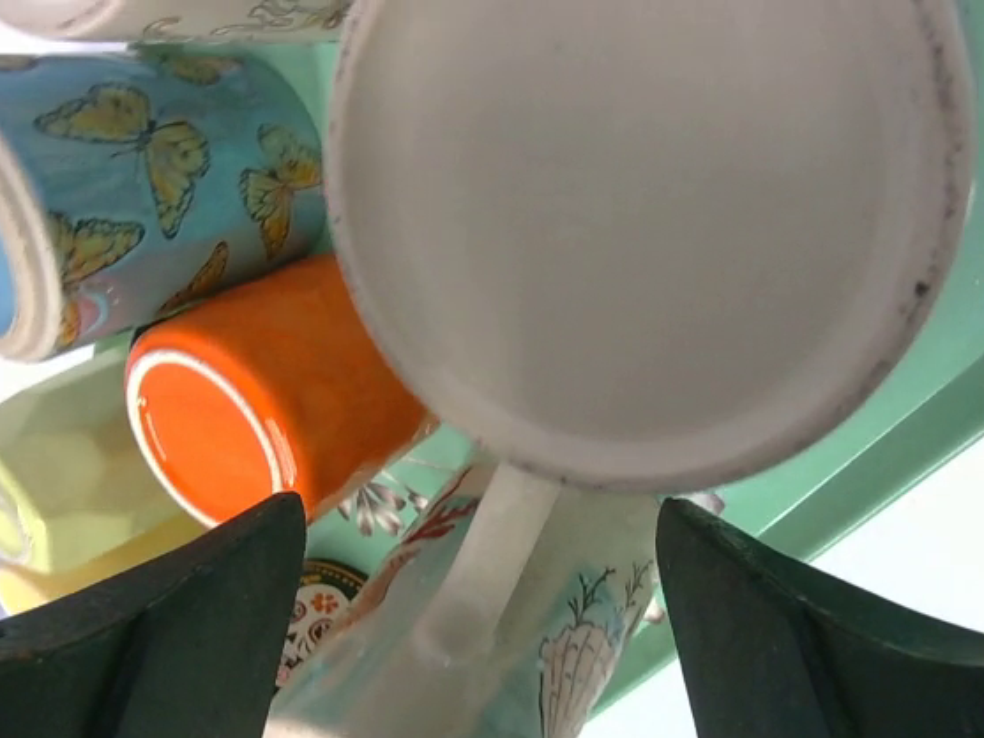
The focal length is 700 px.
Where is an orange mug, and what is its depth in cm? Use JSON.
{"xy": [260, 398], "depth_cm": 20.8}
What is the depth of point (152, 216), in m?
0.21
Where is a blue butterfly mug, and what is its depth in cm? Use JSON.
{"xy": [119, 186], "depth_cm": 19.6}
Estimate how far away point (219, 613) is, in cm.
10.1
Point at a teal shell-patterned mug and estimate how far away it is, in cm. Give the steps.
Pixel: (534, 671)
Edges: (352, 604), (580, 728)
Span in the image = sqrt((580 - 352)^2 + (728 - 604)^2) = 260 px
Physical span: about 7.5 cm
Depth = focal length * physical span / span in the image = 700 * 7.5 / 260 = 20.2 cm
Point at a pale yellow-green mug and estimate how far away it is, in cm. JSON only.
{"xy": [39, 495], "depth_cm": 26.1}
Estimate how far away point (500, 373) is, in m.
0.09
